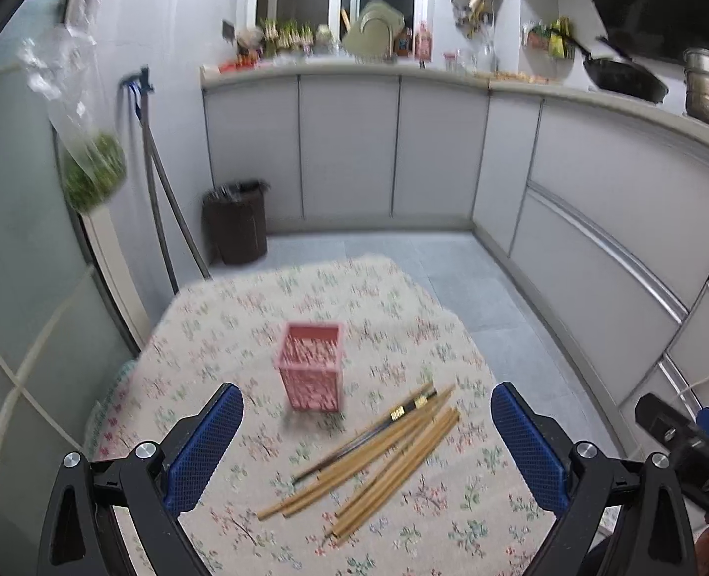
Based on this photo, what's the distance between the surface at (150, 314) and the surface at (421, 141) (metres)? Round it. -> Approx. 1.21 metres.
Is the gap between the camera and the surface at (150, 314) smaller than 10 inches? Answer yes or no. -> No.
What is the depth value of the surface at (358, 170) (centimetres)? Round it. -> Approx. 126 centimetres.
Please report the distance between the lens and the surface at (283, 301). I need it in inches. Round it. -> Approx. 23 inches.
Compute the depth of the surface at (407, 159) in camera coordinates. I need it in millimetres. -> Approx. 1246 millimetres.
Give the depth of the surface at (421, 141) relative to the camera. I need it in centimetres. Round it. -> Approx. 120 centimetres.
